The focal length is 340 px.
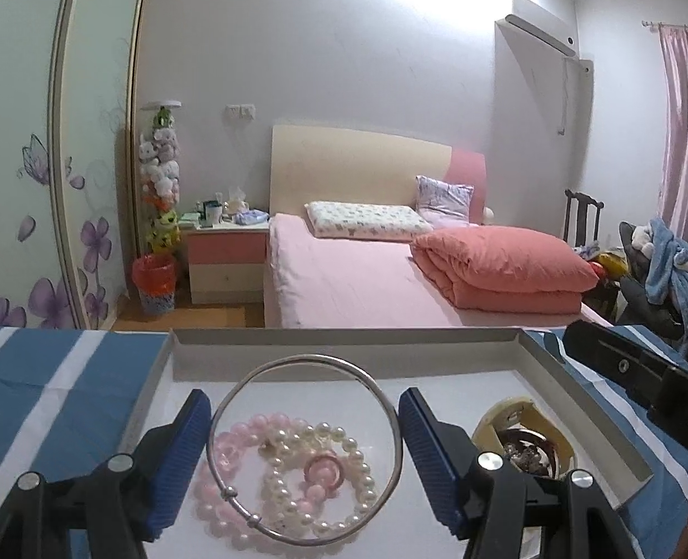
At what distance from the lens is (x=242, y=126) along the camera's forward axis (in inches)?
73.04

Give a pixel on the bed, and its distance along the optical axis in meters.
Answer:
(363, 276), 1.312 meters

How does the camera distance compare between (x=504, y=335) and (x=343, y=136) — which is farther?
(x=343, y=136)

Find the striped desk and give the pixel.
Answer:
(1, 403)

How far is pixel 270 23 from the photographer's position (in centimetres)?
164.4

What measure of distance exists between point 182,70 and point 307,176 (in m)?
1.056

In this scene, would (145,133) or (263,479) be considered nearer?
(263,479)

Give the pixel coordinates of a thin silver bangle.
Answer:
(304,450)

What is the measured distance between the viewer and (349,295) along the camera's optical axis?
1.148 m

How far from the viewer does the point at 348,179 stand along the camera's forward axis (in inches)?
80.56

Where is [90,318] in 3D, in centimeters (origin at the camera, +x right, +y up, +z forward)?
(-118.0, -16.0, 127.1)

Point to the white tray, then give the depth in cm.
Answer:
(585, 392), 22.0 cm

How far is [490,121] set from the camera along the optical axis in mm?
2182

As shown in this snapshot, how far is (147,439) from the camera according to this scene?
0.074 metres

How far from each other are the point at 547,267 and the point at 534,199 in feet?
5.666

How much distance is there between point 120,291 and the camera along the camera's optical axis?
1.661 metres

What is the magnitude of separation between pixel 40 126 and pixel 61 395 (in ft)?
4.165

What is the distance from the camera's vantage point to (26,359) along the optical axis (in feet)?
0.688

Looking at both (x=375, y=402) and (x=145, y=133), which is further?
(x=145, y=133)

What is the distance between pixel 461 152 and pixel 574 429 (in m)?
2.267

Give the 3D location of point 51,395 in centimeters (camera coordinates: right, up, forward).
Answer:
(-22.7, -8.7, 18.2)
